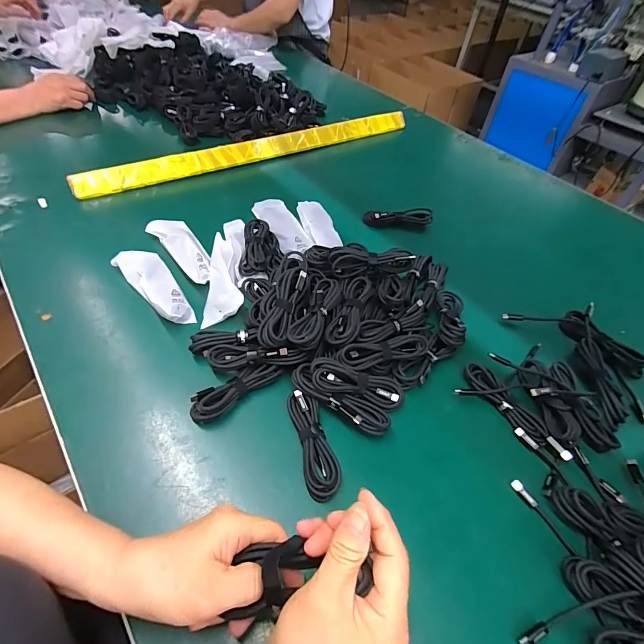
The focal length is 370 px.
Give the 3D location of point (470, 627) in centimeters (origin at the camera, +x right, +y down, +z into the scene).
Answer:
(11.9, 24.6, 29.7)

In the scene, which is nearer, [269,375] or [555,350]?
[269,375]

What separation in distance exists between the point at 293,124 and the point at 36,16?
796 mm

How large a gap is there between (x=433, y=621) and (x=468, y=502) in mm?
106

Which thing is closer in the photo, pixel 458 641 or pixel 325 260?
pixel 458 641

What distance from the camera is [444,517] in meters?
0.353

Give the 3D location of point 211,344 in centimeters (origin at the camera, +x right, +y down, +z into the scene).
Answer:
(-13.1, 2.7, 43.9)

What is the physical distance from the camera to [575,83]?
71.08 inches

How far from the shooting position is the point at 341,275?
49.8 centimetres

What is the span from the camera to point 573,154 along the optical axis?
6.680 ft

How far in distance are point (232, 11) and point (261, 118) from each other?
935 millimetres

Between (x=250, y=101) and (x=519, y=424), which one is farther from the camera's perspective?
(x=250, y=101)

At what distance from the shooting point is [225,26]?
1234mm

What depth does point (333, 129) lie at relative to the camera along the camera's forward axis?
0.840 meters

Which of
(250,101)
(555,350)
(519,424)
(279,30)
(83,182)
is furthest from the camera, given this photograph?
(279,30)

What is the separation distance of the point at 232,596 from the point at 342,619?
0.073 meters

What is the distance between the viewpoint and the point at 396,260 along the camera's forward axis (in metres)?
0.488

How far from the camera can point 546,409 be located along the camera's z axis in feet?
1.379

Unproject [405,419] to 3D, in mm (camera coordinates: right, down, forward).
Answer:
(95, 111, 420)

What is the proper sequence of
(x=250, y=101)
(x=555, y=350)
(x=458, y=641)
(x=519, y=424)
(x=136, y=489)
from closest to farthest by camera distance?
1. (x=458, y=641)
2. (x=136, y=489)
3. (x=519, y=424)
4. (x=555, y=350)
5. (x=250, y=101)

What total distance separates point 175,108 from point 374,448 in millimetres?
864

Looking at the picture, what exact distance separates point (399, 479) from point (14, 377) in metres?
0.942

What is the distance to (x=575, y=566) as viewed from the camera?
12.58 inches
